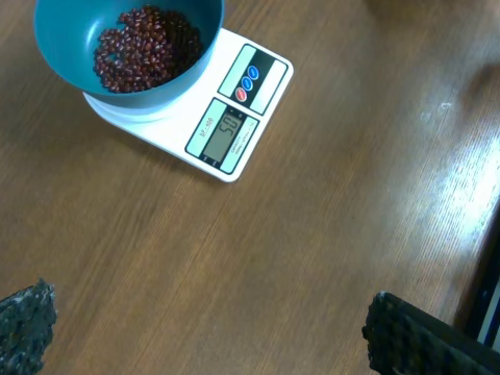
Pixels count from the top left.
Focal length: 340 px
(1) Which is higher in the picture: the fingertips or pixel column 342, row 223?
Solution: pixel column 342, row 223
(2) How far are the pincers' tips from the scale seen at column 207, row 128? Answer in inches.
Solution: 10.9
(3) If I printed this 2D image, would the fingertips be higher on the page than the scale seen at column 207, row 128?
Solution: no
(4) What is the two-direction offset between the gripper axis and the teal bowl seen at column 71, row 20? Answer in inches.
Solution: 5.6 left / 3.0 up
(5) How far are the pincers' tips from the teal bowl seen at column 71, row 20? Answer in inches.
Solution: 13.4
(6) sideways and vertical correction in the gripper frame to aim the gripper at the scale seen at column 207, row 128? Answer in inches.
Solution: 0.3 left / 1.1 down
